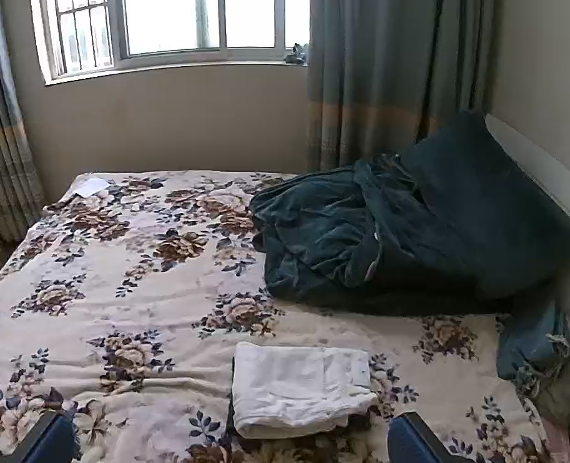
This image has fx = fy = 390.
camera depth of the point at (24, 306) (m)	0.93
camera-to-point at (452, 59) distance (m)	1.50
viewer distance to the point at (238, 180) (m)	1.62
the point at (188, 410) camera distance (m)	0.72
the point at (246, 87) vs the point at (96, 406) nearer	point at (96, 406)
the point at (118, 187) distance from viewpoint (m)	1.57
